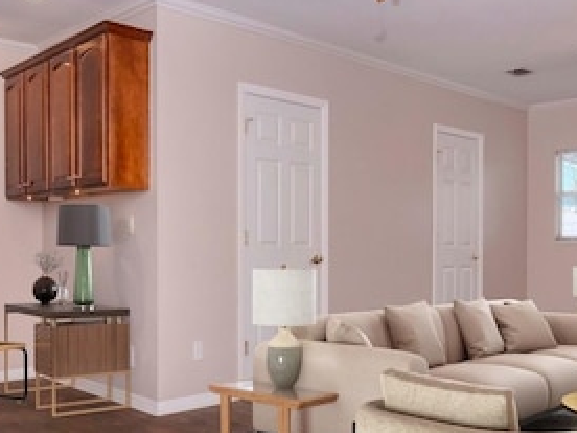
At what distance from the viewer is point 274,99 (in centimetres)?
604

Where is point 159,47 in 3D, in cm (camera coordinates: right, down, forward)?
(-86, -111, 530)

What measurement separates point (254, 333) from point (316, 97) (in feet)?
6.60

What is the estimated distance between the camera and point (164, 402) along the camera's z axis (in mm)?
5090

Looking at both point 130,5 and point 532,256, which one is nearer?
point 130,5

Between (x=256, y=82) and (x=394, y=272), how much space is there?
7.23 feet

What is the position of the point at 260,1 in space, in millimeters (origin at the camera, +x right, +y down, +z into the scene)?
(-186, -1417, 5333)

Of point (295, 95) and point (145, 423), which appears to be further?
point (295, 95)

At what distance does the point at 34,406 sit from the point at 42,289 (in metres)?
0.86

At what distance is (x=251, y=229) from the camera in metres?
5.78

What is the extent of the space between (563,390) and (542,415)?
195 millimetres

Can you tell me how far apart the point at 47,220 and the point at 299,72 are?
2.45 m

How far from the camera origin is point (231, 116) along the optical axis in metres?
5.69

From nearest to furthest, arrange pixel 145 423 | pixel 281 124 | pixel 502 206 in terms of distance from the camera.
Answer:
pixel 145 423, pixel 281 124, pixel 502 206

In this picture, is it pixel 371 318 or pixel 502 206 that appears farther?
pixel 502 206

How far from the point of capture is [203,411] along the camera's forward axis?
5183 mm

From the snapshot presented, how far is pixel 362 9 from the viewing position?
5492mm

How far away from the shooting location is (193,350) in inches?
210

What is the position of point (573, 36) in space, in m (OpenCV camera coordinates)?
(2.20, -1.36, 6.04)

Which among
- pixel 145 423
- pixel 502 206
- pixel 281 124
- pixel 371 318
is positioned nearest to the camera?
pixel 371 318

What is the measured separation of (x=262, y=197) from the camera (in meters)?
5.87

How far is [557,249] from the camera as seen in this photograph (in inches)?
333

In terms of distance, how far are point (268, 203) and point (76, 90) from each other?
159 centimetres
